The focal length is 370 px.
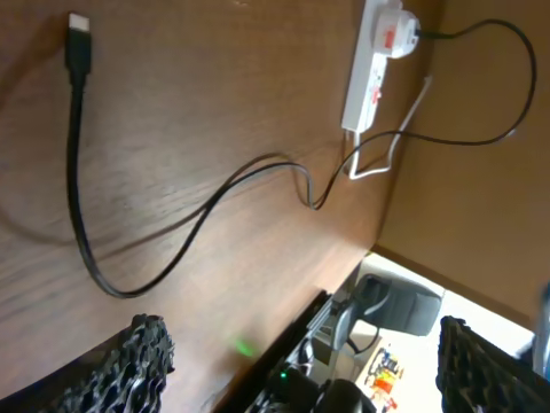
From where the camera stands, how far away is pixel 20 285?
0.211 meters

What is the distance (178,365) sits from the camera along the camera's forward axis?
370 millimetres

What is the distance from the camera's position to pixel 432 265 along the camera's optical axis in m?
0.906

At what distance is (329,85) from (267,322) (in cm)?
32.5

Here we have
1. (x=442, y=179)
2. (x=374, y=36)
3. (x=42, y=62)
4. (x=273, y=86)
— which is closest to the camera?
(x=42, y=62)

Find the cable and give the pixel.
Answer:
[86, 242]

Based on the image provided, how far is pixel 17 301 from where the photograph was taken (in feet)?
0.700

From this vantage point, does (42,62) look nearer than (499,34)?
Yes

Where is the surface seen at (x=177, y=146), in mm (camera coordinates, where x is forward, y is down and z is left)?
(267, -42, 67)

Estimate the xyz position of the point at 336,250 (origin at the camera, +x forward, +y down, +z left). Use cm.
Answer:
(67.6, 8.1, -11.4)

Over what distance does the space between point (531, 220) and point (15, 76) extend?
856 millimetres

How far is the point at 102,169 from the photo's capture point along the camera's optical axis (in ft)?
0.742

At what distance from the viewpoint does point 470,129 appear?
75.0 centimetres

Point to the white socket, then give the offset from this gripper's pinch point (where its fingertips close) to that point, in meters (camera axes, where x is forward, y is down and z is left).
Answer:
[372,69], offset (0.357, -0.204, -0.114)

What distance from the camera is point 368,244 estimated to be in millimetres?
884

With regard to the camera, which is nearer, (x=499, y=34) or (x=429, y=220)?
(x=499, y=34)

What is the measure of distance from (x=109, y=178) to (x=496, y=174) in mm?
763

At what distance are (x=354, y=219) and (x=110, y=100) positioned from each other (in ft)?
1.824

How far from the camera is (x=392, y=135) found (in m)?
0.717
